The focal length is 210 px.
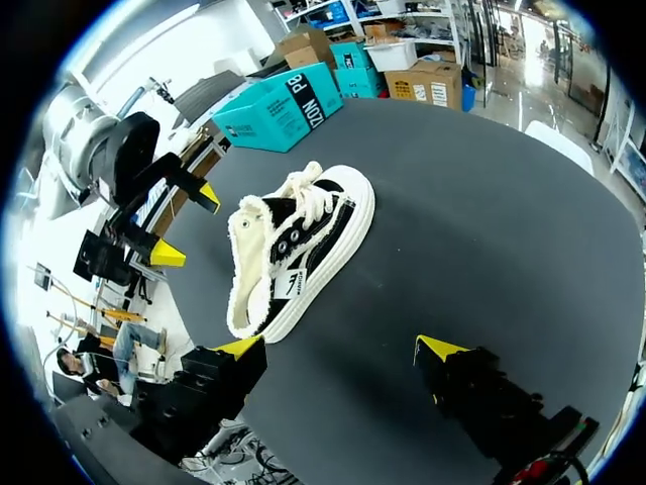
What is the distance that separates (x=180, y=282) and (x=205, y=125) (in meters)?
1.53

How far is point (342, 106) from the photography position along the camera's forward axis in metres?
0.48

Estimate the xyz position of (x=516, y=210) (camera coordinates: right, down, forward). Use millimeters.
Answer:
(246, -64, 209)

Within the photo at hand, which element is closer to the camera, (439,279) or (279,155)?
(439,279)

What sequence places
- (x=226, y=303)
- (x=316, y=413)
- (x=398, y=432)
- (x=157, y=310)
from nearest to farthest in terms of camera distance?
(x=398, y=432), (x=316, y=413), (x=226, y=303), (x=157, y=310)

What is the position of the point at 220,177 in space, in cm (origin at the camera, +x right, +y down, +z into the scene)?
(-34.4, -23.6, 52.7)

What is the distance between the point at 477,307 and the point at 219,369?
0.23 m

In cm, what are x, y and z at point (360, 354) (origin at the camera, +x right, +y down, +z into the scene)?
(2.5, 10.3, 21.0)

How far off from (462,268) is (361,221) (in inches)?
5.23

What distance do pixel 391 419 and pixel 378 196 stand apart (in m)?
0.28

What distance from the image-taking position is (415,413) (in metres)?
0.16

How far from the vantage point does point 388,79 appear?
3.674ft

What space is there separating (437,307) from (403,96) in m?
1.64

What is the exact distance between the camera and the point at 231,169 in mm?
520

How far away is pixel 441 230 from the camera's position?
0.781 ft

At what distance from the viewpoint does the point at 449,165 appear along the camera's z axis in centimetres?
27.8

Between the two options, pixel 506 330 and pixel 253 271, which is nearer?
pixel 506 330

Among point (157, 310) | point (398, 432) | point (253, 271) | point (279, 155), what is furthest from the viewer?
point (157, 310)

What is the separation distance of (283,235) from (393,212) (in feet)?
0.51

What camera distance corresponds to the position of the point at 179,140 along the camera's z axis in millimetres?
992

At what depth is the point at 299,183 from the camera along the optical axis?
223mm

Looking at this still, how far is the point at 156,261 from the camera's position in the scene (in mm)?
152

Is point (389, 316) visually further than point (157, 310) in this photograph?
No
